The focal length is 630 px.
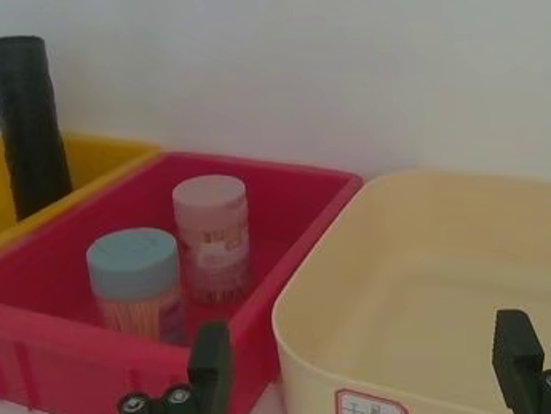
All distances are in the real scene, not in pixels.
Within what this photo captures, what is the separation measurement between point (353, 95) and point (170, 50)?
0.518 ft

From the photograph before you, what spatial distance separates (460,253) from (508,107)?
0.372 ft

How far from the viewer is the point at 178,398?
151 mm

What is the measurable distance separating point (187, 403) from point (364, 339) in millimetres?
270

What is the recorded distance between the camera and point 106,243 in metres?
0.362

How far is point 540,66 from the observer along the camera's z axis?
0.405 meters

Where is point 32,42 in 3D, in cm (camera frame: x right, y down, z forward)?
(-17.7, -12.1, 47.9)

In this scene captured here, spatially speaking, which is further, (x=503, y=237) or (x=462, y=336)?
(x=503, y=237)

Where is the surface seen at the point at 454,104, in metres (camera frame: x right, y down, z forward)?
(0.128, -0.073, 0.440)

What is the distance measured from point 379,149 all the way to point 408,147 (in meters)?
0.023

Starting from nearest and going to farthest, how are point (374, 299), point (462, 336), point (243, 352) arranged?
1. point (243, 352)
2. point (462, 336)
3. point (374, 299)

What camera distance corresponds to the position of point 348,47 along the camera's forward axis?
0.455 metres

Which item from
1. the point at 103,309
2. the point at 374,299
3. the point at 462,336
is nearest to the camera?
the point at 103,309

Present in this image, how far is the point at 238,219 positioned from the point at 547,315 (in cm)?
21.5

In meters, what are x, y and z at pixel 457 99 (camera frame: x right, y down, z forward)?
(0.130, -0.077, 0.437)

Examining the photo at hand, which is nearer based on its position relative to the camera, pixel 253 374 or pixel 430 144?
pixel 253 374

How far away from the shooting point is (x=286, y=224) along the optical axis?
1.643ft

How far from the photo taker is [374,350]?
39.3 centimetres

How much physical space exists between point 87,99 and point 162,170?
0.115 meters

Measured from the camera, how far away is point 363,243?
0.433 meters

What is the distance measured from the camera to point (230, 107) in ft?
1.695

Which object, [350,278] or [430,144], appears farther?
[430,144]

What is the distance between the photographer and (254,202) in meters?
0.507
